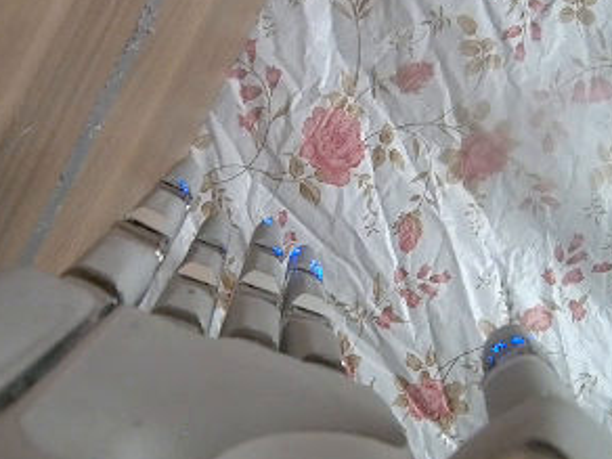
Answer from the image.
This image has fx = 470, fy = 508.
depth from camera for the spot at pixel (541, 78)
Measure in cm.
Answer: Maybe 54.2 cm.
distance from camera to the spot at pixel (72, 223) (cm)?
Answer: Depth: 31.7 cm.
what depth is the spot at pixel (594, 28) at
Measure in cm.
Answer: That's 53.9 cm.
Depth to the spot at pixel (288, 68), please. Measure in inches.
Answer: Depth: 21.2 in.
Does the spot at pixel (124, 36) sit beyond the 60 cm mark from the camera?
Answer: No.
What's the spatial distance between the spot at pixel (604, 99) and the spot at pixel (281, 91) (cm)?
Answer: My estimate is 37.2 cm.
